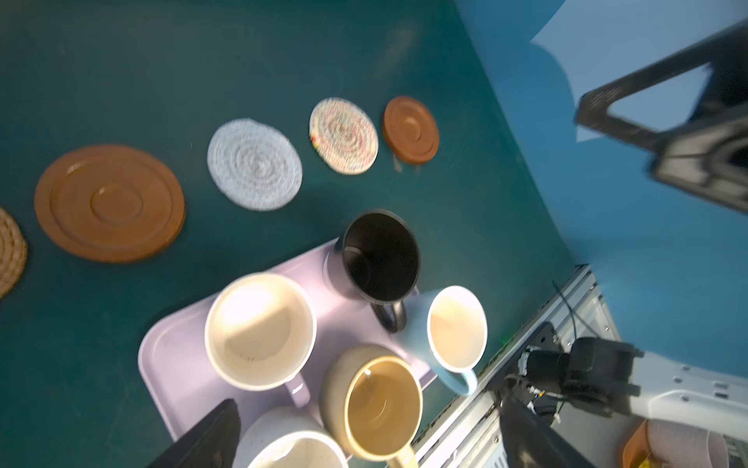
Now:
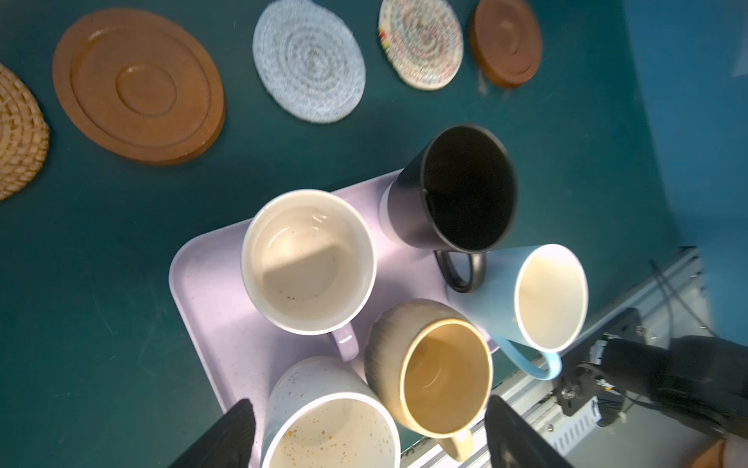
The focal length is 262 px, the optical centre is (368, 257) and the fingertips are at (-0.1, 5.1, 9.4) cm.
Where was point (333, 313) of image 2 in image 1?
[286, 366]
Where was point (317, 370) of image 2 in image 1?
[276, 419]
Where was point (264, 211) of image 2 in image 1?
[221, 296]
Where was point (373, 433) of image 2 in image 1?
[328, 466]
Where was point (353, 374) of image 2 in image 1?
[309, 417]
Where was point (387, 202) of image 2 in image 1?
[327, 266]
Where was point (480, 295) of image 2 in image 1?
[408, 333]
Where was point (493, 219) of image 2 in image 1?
[403, 276]
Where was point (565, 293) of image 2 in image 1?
[471, 322]
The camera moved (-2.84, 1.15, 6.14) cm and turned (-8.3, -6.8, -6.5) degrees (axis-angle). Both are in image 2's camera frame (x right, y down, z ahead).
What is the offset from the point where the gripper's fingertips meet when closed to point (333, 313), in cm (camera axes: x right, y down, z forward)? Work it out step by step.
Same point in image 1: (286, 366)
Lens distortion: small
With the camera's turn undone = (286, 366) rotated by (8.3, 6.8, 6.5) degrees = (313, 314)
Parallax in x = 313 − 333 = -20 px
Pixels from centre = 313 − 368 = -55 px
Depth = (focal length × move right − pixels from centre × move ahead) ÷ parallax = (262 × (-2.84) − (-55) × 6.14) ÷ (-20) = (-744.08 − (-337.7)) ÷ (-20) = -406.38 ÷ (-20) = 20.3 cm
Right of the camera ≈ -2.7 cm
Down from the camera ≈ 4.0 cm
From the fingertips = (right, down, depth) − fingertips = (-2.7, 4.0, 20.3) − (-0.1, 5.1, 9.4) = (-2.6, -1.1, 10.9) cm
Between the fingers? no
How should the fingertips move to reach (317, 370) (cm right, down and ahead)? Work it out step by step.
Same point in image 1: (276, 419)
Lens distortion: small
With the camera's turn undone = (276, 419) rotated by (8.3, 6.8, 6.5) degrees = (301, 358)
Parallax in x = 301 − 317 = -16 px
Pixels from centre = 301 − 368 = -67 px
Depth = (focal length × move right − pixels from centre × move ahead) ÷ parallax = (262 × (-2.84) − (-67) × 6.14) ÷ (-16) = (-744.08 − (-411.38)) ÷ (-16) = -332.7 ÷ (-16) = 20.8 cm
Right of the camera ≈ -4.0 cm
Down from the camera ≈ 8.3 cm
From the fingertips = (right, down, depth) − fingertips = (-4.0, 8.3, 20.8) − (-0.1, 5.1, 9.4) = (-3.9, 3.2, 11.4) cm
Between the fingers? no
